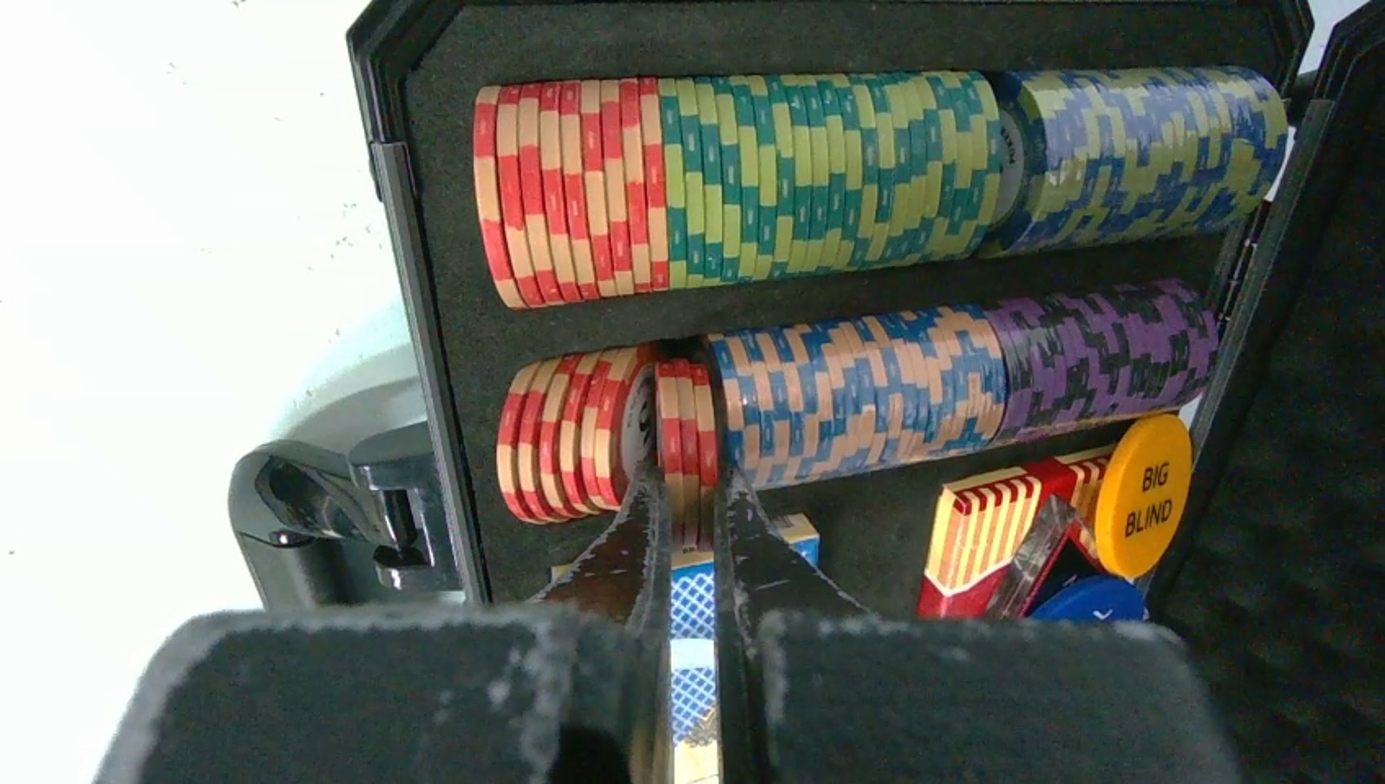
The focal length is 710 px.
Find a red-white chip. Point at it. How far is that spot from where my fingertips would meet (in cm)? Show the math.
Where the fingertips would meet: at (695, 475), depth ≈ 14.9 cm
Red-white chip: at (487, 98), depth ≈ 11.3 cm
Forward = object depth - fingertip depth = 11.3 - 14.9 = -3.6 cm
Right of the fingertips ≈ -3.4 cm
Down from the fingertips ≈ -6.5 cm
Total distance = sqrt(forward^2 + right^2 + down^2) = sqrt((-3.6)^2 + (-3.4)^2 + (-6.5)^2) = 8.2 cm
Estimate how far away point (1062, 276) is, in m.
0.172
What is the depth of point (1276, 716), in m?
0.223
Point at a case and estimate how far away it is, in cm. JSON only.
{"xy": [1271, 570], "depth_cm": 21.8}
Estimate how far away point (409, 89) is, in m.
0.114
